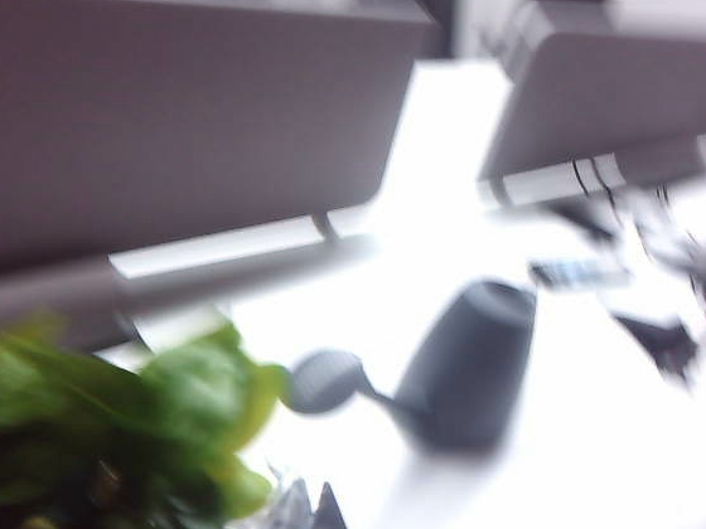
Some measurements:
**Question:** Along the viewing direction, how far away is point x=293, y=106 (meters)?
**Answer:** 0.698

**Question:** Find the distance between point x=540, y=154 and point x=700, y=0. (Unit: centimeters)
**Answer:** 101.0

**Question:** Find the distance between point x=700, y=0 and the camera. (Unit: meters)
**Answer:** 1.628

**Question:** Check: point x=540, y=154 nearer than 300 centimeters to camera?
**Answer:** yep

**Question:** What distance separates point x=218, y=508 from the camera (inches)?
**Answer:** 10.3

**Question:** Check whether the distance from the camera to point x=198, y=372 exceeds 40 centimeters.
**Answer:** nope

